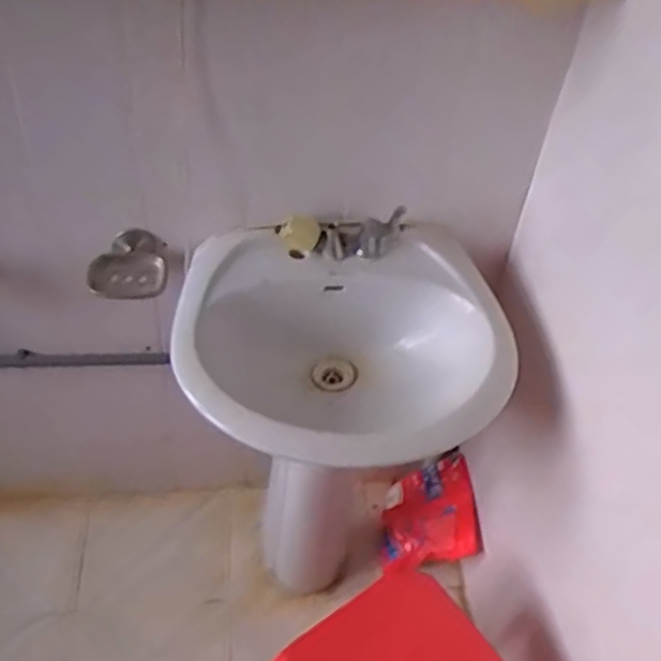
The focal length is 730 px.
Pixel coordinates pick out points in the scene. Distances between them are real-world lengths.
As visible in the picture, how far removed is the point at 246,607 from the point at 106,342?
2.038 ft

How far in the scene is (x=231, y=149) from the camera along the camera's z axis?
1094 mm

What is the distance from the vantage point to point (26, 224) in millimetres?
1189

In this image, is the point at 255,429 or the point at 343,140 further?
the point at 343,140

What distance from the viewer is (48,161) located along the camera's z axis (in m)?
1.118

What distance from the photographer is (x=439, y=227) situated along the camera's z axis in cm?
122.5

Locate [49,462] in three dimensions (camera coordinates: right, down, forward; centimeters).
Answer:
(-62.4, 29.3, 163.7)

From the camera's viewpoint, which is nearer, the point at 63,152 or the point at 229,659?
the point at 63,152

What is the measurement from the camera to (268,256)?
3.738 ft

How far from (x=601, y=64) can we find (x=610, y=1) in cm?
8.6

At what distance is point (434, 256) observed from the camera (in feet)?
3.737

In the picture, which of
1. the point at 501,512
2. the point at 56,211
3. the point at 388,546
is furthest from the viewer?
the point at 388,546

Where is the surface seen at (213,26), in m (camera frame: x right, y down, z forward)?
(-0.141, -0.368, 0.887)

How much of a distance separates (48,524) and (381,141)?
112.3 cm

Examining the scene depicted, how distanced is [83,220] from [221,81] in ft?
1.166

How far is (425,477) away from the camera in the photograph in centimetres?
159.4

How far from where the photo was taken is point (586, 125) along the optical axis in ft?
3.337

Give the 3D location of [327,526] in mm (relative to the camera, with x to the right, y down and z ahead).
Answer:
(-7, 424, 1589)

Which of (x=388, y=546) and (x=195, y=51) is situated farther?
(x=388, y=546)

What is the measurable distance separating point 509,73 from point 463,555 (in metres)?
0.904

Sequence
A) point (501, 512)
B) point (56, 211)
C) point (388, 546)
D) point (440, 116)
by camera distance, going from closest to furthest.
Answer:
point (440, 116), point (56, 211), point (501, 512), point (388, 546)

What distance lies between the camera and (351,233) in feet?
3.751

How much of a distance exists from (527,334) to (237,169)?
1.887ft
